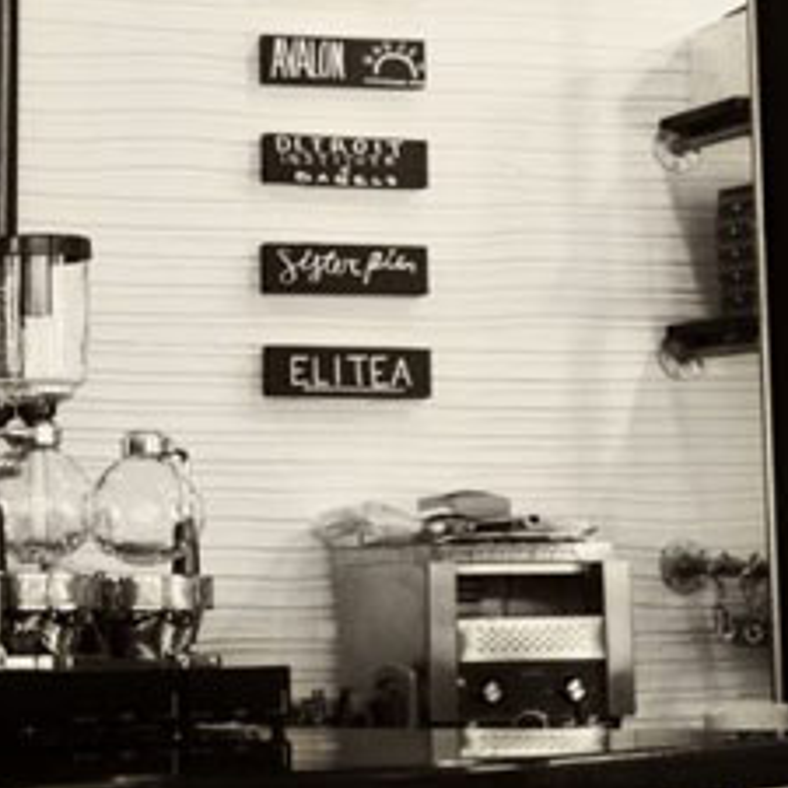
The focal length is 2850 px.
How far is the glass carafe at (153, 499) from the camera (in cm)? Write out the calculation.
Edges: (146, 429), (146, 567)
Actual size ≈ 15.8 cm
Size in the image = 567 - 429 = 138 px
Distance = focal length × actual size / size in the image = 2850 × 15.8 / 138 = 326.3 cm
